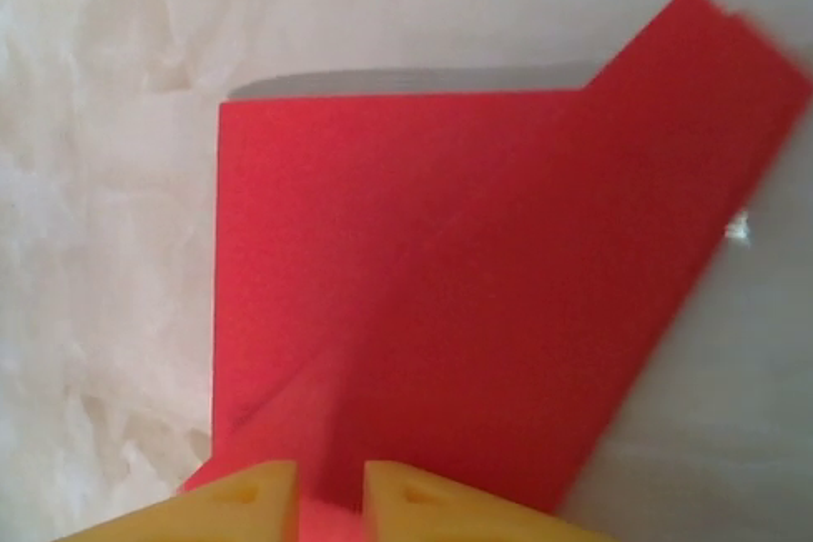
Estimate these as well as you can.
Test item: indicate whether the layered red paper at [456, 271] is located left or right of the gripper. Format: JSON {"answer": "right"}
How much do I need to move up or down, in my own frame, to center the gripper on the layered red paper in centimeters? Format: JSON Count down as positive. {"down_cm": -3.2}
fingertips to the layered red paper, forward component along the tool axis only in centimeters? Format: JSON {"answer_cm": 0.7}
